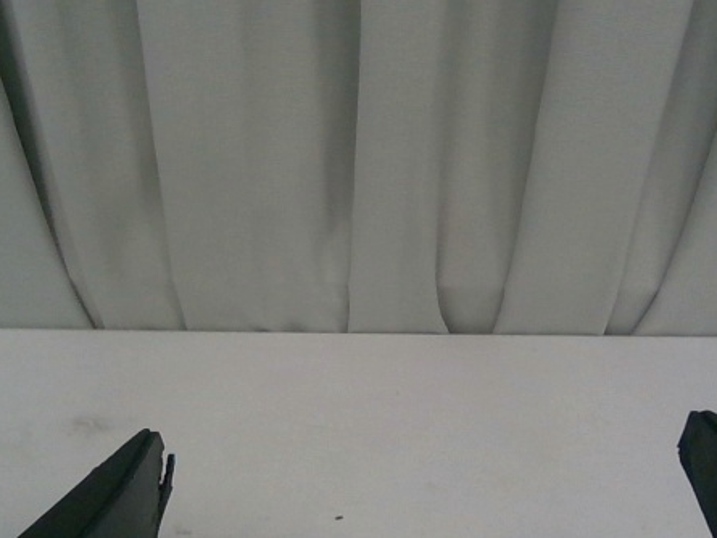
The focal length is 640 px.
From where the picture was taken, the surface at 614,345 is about 22.5 inches away.
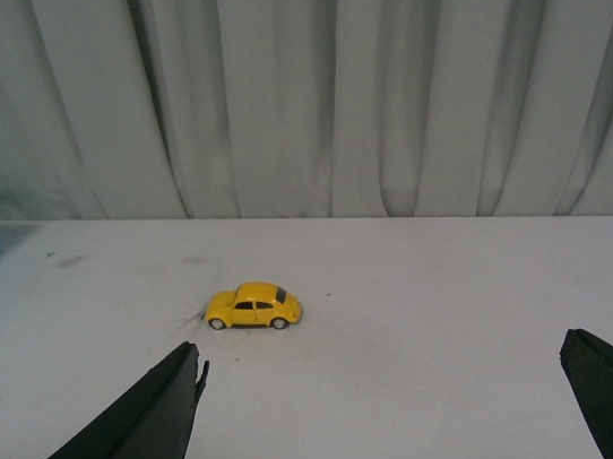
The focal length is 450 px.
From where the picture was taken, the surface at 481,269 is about 23.1 inches away.
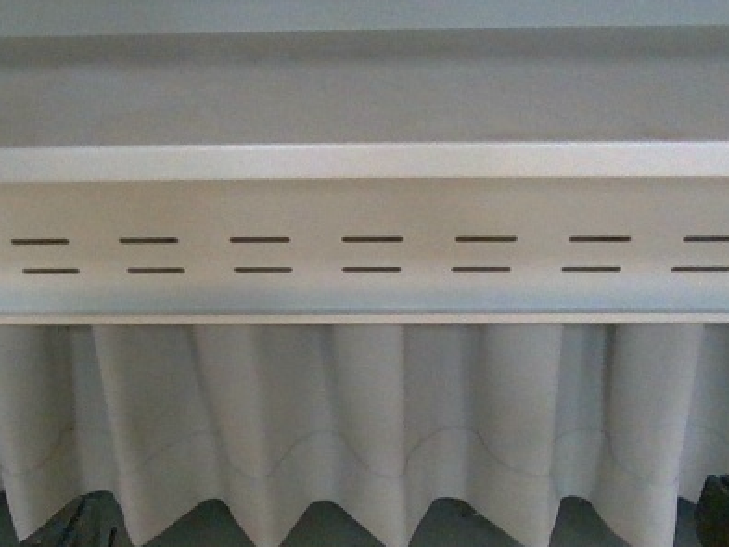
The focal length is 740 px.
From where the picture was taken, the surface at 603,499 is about 31.2 inches away.
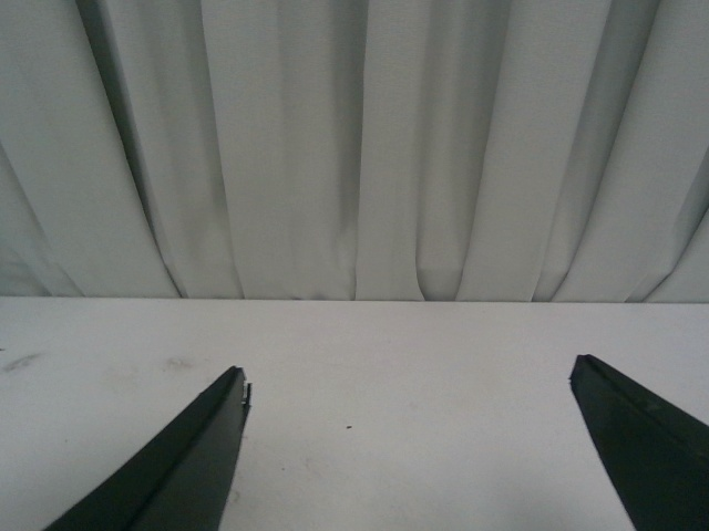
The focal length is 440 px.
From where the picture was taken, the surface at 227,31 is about 14.7 inches away.
